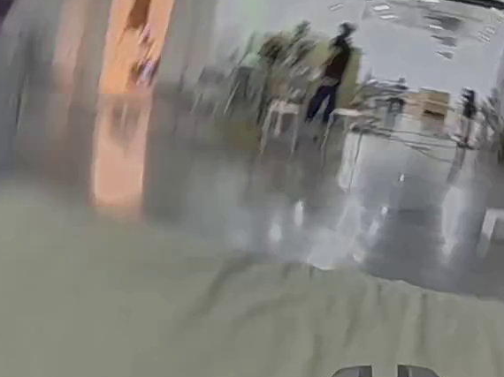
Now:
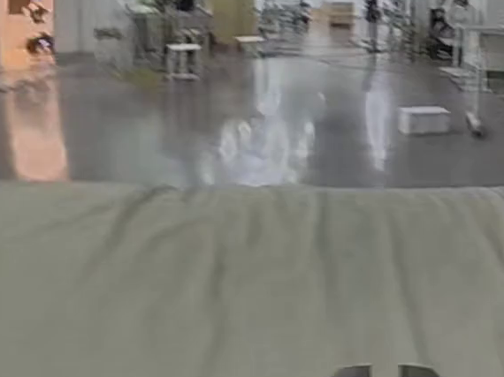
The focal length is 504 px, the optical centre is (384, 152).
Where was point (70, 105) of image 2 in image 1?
[159, 137]
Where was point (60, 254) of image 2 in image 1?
[116, 307]
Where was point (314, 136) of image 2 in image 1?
[388, 219]
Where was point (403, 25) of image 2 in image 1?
[497, 125]
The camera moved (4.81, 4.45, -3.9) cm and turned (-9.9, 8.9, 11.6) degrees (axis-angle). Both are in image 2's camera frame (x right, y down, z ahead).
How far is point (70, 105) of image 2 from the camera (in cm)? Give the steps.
Match in image 1: (159, 137)
Lens distortion: too large to triangulate
Estimated depth ≈ 400.1 cm
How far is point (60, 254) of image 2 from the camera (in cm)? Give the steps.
Match in image 1: (116, 307)
Lens distortion: too large to triangulate
Estimated depth ≈ 64.8 cm
